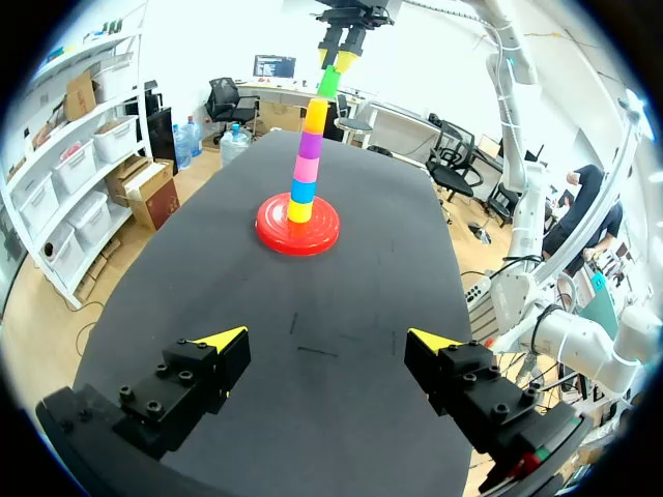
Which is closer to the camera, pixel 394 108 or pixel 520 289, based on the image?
pixel 520 289

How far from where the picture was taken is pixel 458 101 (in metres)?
1.973

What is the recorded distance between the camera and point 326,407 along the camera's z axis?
234 mm

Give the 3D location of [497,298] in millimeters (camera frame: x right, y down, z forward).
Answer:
(461, 134, 508)

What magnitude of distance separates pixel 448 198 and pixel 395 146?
98.4 cm

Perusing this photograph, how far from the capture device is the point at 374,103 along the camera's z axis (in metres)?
2.089

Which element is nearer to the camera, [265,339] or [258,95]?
[265,339]

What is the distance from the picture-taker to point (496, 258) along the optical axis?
77.07 inches

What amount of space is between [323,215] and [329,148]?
49.1cm

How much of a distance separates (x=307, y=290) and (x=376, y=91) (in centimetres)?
275.8

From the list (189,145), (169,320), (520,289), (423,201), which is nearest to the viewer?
(169,320)

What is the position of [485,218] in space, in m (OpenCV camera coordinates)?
(2.010, -0.473, 2.520)

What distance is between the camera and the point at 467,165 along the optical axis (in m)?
2.126

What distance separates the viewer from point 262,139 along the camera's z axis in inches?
30.19

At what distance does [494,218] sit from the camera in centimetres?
260.4

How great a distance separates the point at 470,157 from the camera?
2.061 m

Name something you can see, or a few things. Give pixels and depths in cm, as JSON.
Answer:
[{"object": "green cylinder", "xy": [328, 84], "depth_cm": 25.6}]

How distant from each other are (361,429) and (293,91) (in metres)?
2.877
